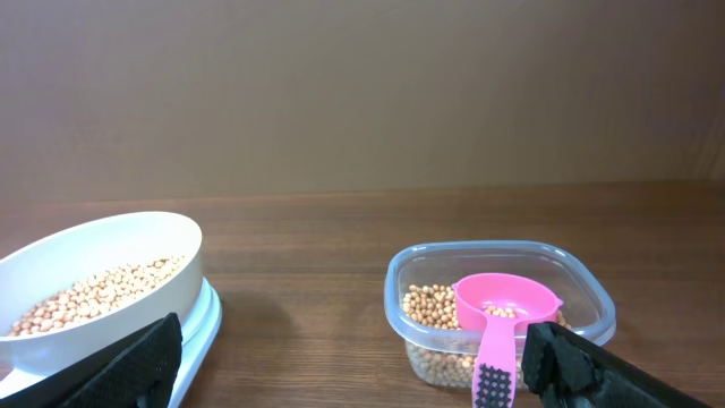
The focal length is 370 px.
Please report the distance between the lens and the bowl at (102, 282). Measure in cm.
34.6 cm.
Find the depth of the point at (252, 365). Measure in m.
0.316 m.
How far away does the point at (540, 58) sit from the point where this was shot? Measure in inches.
20.7 in.
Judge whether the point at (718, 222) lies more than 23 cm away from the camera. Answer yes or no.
Yes.
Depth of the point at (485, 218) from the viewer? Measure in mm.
522 mm.
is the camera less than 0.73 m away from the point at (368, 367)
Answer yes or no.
Yes.
